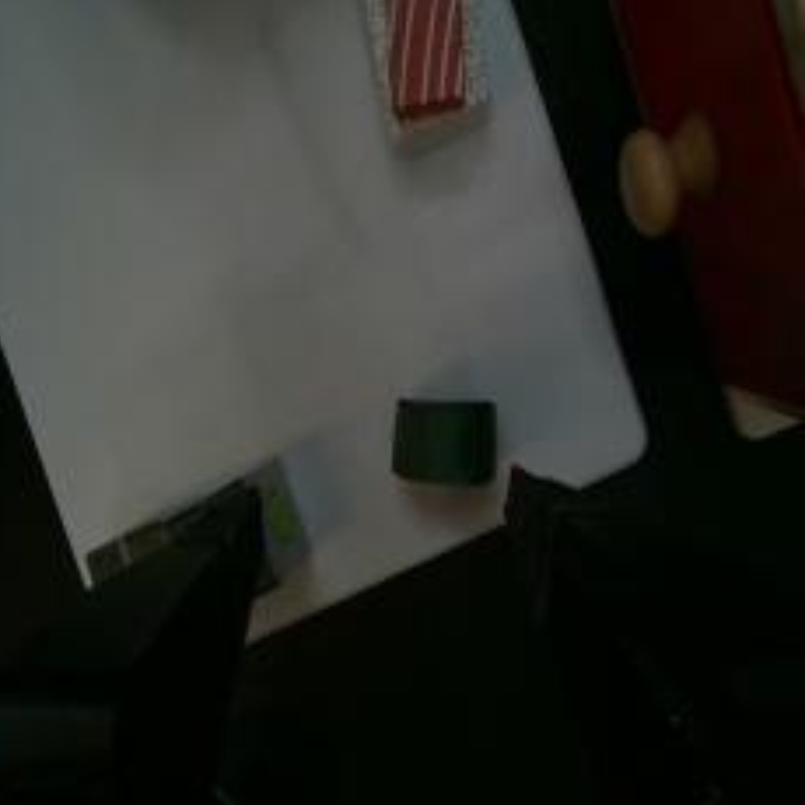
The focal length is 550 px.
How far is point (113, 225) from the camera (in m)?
0.26
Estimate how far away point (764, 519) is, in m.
0.20
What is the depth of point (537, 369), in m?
0.22
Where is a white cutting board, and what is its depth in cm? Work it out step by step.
Pixel: (204, 250)
Edges: (2, 342), (553, 158)
Size in pixels = sqrt((553 - 2)^2 + (342 - 158)^2) = 581 px
True size ≈ 26.8 cm
Depth = focal length * true size / size in pixels = 550 * 26.8 / 581 = 25.4 cm
